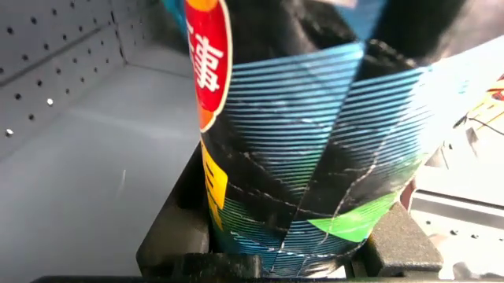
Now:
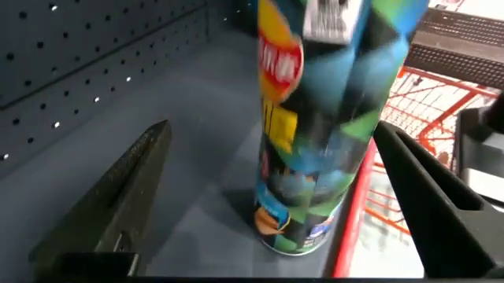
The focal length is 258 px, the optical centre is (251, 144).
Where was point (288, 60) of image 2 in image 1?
moved
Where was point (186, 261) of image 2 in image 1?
out of view
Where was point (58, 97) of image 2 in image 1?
out of view
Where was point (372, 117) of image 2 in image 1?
moved
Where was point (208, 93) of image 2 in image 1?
[129, 133]
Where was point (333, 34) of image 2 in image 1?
moved
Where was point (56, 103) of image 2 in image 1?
out of view
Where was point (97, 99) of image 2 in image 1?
out of view
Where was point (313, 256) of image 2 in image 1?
out of view
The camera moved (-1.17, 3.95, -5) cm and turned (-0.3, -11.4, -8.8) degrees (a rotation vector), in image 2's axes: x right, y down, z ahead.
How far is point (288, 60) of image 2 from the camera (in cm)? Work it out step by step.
Same point in image 1: it moved, so can't triangulate
Depth ≈ 10.0 cm
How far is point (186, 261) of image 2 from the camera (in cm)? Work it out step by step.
Same point in image 1: out of view, so can't triangulate
Depth ≈ 18.6 cm
